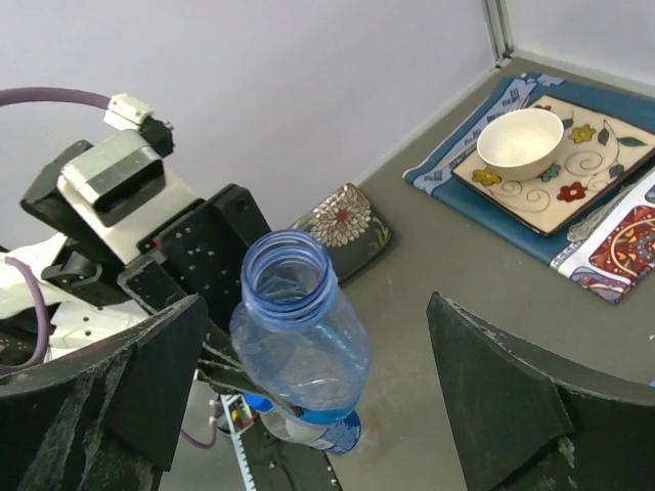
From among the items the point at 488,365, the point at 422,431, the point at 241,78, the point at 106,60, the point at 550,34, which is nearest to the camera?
the point at 488,365

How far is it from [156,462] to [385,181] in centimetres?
71.8

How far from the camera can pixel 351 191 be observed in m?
0.778

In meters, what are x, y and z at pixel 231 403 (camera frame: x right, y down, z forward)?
(-0.160, 0.259, 0.670)

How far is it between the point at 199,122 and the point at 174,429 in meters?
0.651

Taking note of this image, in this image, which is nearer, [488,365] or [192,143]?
[488,365]

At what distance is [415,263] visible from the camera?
646 millimetres

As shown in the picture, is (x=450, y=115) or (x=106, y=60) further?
(x=450, y=115)

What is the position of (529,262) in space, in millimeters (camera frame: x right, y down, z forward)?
(281, 19, 553)

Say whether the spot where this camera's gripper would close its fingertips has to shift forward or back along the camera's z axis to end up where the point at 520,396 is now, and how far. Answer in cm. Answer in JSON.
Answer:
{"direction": "back", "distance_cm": 6.8}

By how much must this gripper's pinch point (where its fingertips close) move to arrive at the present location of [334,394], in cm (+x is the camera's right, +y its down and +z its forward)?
(0.7, 5.3, 5.2)

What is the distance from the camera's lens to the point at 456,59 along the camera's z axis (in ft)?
2.706

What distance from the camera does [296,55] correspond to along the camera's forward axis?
0.687 m

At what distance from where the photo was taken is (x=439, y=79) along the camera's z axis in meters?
0.834

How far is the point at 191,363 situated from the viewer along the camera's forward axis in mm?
132

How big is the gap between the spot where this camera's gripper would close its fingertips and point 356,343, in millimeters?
54

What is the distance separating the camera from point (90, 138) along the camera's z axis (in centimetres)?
62.8

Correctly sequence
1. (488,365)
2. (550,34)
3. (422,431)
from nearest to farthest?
1. (488,365)
2. (422,431)
3. (550,34)

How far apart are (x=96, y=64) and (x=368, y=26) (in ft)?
1.477

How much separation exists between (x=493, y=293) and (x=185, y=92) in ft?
1.856

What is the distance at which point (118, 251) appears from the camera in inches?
8.96

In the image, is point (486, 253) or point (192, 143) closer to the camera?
point (486, 253)

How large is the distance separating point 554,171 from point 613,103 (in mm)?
155

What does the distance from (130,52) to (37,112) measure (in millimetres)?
161

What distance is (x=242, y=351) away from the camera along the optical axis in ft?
0.675

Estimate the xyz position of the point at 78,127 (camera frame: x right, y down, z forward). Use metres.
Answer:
(-0.385, -0.188, 0.614)

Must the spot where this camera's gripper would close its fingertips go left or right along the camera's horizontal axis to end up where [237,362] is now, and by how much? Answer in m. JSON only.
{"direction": "left", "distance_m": 0.046}
